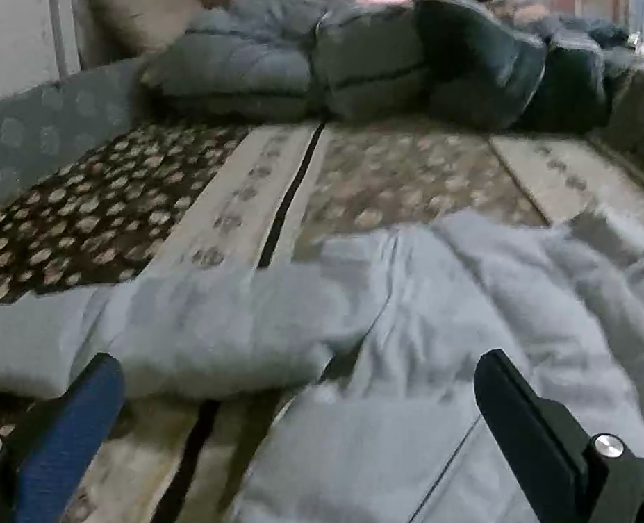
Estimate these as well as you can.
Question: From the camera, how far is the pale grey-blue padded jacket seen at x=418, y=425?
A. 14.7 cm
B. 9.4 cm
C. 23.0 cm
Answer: C.

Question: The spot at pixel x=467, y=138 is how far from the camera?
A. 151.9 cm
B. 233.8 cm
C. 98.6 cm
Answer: C.

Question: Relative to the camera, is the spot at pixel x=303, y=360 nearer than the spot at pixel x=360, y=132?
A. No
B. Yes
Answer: B.

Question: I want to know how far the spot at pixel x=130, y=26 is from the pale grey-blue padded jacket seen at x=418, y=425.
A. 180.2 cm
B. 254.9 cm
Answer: A.

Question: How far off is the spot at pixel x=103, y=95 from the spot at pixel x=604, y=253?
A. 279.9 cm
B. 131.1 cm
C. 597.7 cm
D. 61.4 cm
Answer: B.

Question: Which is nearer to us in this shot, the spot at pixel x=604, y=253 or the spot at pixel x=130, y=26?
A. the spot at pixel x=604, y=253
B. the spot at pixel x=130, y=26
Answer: A.

